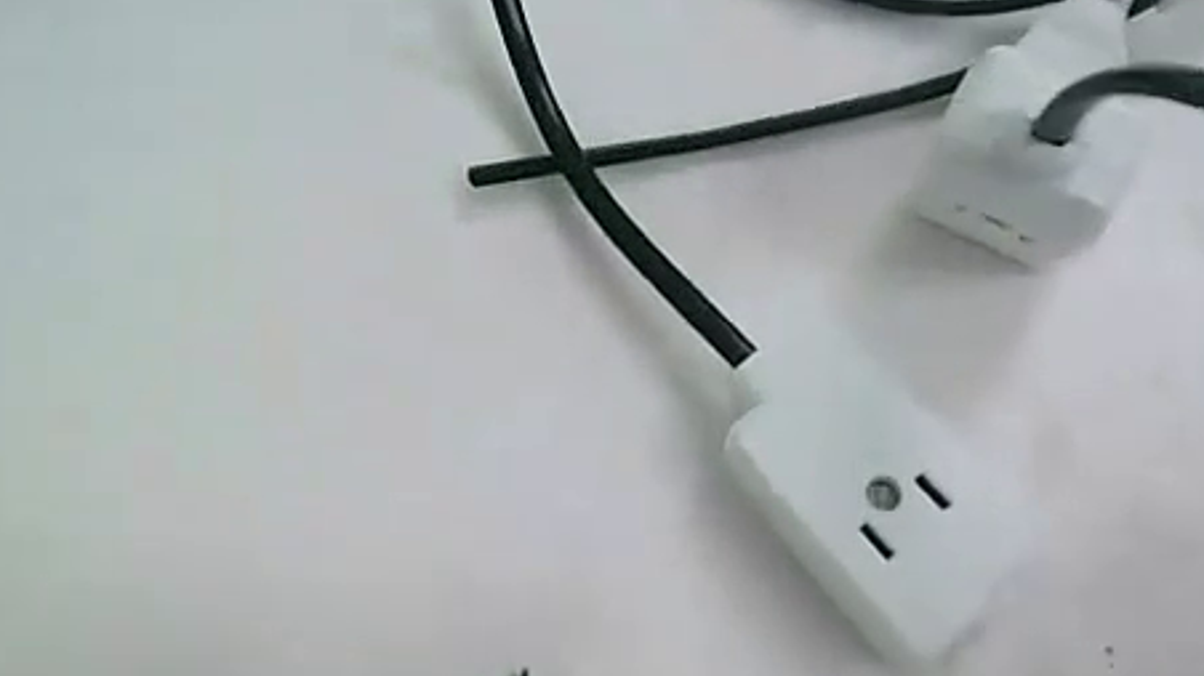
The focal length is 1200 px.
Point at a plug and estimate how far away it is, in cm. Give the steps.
Location: (896, 517)
Edges: (743, 364), (984, 605)
Size in pixels = sqrt((984 - 743)^2 + (605 - 364)^2) = 341 px
True size ≈ 5.5 cm
Depth = focal length * true size / size in pixels = 1200 * 5.5 / 341 = 19.4 cm
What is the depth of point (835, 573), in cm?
19.8
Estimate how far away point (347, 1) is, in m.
0.248
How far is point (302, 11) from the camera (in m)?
0.249
